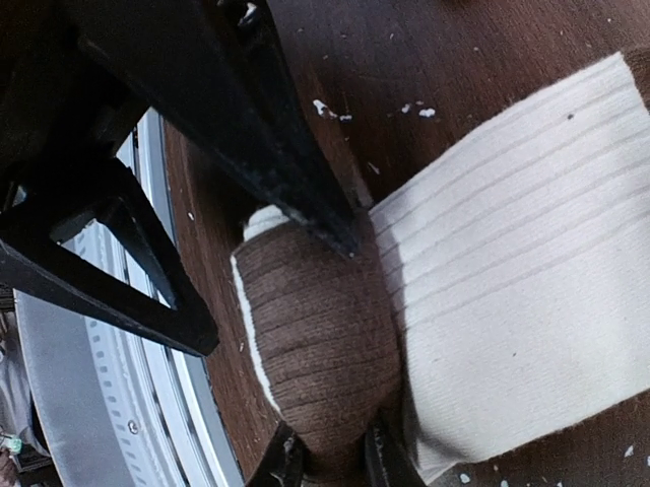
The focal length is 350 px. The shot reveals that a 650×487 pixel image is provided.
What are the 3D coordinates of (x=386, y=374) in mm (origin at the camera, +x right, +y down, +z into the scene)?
(14, 33, 81)

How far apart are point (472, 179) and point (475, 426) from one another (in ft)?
0.212

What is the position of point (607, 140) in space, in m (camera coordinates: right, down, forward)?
(0.068, -0.024, 0.062)

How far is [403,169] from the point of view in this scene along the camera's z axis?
0.326 ft

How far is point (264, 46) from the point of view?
3.26 inches

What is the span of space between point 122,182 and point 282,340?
0.274 ft

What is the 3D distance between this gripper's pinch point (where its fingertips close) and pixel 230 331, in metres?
0.063

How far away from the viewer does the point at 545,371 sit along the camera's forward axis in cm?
6.9

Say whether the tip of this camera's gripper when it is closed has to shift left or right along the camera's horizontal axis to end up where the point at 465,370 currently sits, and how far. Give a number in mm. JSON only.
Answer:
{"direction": "right", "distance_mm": 33}

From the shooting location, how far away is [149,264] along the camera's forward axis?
4.16 inches

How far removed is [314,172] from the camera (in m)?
0.071

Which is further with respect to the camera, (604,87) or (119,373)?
(119,373)

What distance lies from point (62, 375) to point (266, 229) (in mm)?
353

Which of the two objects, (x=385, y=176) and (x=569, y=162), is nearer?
(x=569, y=162)

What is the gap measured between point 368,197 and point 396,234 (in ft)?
0.061

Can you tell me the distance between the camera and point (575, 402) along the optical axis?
0.065 meters

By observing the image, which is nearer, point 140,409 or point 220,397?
point 220,397

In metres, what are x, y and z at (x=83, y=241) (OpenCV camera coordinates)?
(-0.184, 0.001, 0.213)

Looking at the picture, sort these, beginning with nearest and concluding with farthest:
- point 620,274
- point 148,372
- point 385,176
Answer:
point 620,274, point 385,176, point 148,372

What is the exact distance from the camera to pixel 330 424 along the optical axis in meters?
0.073

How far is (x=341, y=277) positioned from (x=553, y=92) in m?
0.074

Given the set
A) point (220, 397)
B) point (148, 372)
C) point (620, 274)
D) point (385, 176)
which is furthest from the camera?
point (148, 372)

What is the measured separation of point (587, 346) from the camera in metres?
0.065

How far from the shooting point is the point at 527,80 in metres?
0.080

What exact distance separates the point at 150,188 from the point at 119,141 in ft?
0.218

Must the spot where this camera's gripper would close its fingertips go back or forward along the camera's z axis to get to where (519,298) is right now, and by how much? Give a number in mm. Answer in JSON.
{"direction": "back", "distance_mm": 18}

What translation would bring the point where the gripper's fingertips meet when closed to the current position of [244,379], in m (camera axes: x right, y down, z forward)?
(-0.037, 0.002, 0.039)
